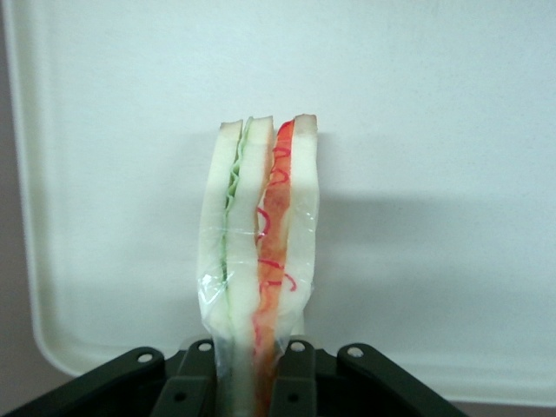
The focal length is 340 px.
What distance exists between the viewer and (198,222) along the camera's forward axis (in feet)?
0.715

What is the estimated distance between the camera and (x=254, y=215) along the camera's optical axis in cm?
13.2

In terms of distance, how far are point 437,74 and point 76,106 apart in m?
0.218

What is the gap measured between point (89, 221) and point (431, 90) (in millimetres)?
229

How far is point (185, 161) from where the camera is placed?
0.689 feet

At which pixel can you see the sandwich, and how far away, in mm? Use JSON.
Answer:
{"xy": [259, 252], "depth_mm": 125}

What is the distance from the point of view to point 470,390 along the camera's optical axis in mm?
228

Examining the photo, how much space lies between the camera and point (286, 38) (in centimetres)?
19.6

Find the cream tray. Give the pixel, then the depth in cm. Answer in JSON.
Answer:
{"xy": [452, 130], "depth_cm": 20.7}

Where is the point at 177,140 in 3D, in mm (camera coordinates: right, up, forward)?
(-63, 45, 207)

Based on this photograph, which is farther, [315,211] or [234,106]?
[234,106]

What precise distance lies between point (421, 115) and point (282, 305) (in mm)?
153

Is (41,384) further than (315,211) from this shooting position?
Yes

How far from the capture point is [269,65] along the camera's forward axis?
199mm

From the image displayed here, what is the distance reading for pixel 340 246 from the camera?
22.0cm

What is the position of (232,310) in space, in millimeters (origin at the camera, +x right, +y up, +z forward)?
(-16, -33, 114)

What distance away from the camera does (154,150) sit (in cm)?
20.8

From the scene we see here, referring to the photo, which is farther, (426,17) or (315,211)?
(426,17)
